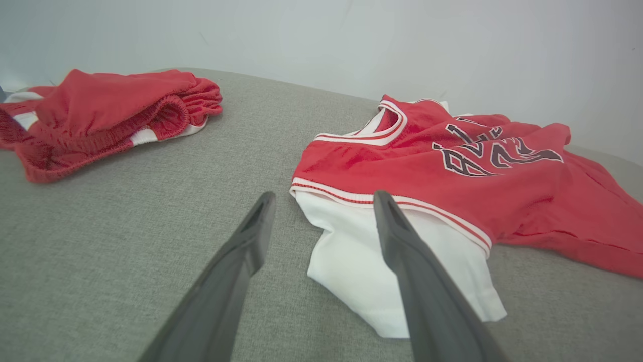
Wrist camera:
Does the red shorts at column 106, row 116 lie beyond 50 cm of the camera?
No.
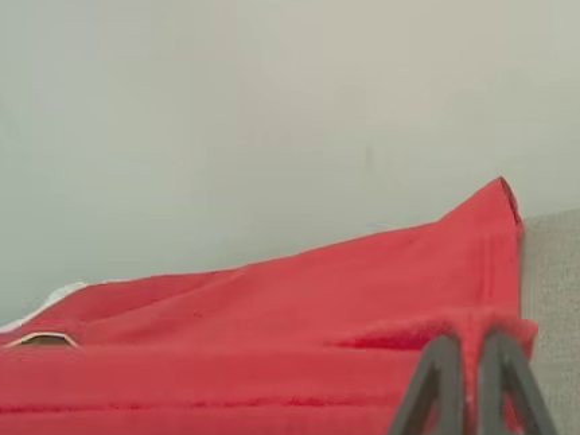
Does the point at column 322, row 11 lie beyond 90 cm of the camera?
No.
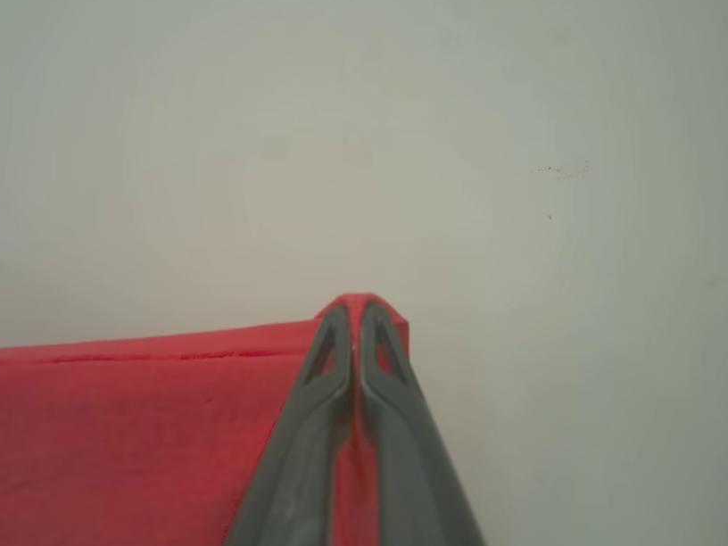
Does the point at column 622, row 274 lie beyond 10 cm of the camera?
Yes.
